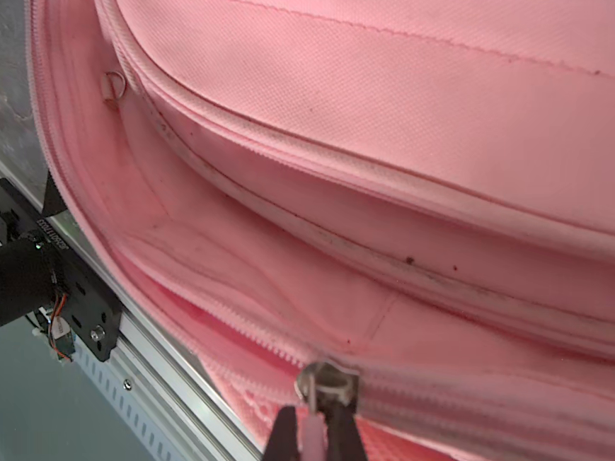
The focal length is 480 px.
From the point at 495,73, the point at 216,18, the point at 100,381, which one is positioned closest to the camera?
the point at 495,73

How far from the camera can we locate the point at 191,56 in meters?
0.134

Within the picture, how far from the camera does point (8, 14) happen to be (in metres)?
0.385

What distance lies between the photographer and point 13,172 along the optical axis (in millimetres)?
463

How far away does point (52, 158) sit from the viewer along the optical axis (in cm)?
14.7

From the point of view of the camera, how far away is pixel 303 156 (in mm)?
127

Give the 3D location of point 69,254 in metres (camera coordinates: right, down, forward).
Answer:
(-0.210, 0.017, 0.428)

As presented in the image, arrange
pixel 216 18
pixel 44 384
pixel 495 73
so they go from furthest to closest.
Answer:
pixel 44 384 > pixel 216 18 > pixel 495 73

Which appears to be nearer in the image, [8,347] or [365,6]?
[365,6]

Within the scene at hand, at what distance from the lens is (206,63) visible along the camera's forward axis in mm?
133

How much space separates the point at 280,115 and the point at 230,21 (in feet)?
0.088

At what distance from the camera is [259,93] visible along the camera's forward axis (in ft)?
0.420

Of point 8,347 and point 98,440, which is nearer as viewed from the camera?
point 98,440

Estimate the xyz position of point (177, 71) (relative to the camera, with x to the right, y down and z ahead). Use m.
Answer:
(-0.039, -0.045, 0.138)

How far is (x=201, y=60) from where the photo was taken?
5.25 inches

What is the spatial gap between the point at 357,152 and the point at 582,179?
1.97 inches

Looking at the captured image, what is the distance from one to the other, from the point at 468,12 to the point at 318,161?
2.01 inches

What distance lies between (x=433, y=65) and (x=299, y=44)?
3.4 centimetres

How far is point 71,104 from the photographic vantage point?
0.475ft

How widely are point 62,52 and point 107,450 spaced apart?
0.472m

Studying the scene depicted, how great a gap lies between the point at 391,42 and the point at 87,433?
1.813 ft

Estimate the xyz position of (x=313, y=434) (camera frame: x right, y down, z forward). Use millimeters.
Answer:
(1, 33, 90)

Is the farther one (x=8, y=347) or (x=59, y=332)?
(x=8, y=347)
